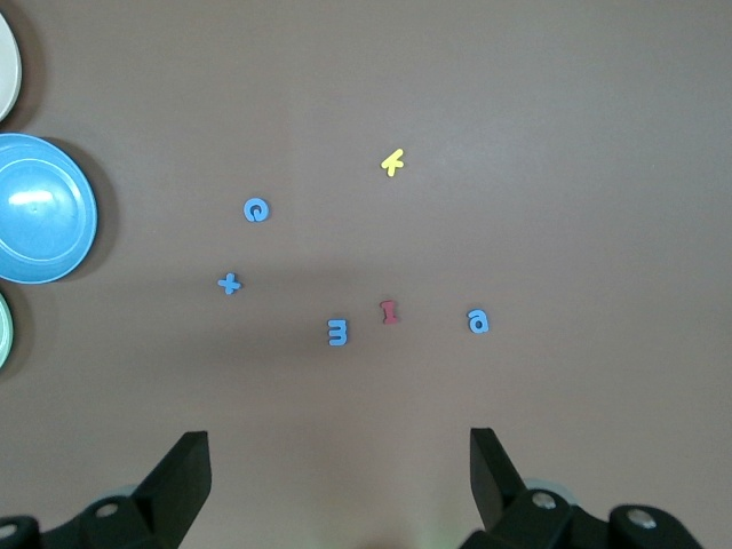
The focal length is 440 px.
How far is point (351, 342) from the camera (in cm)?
62.9
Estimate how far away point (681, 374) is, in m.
0.623
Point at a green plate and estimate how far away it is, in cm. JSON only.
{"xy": [6, 320], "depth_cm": 62.6}
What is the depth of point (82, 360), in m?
0.651
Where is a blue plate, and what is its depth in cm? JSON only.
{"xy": [47, 197], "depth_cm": 60.1}
